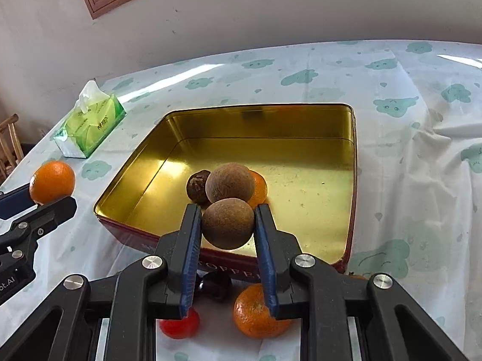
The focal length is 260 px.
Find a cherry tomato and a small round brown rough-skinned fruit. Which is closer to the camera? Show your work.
Cherry tomato: pixel (181, 329), depth ≈ 15.3 cm
Small round brown rough-skinned fruit: pixel (226, 219), depth ≈ 10.8 cm
Comparison: 10.8 < 15.3
Answer: small round brown rough-skinned fruit
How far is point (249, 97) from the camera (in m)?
0.42
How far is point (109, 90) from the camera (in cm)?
68.8
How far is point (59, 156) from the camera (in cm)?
47.6
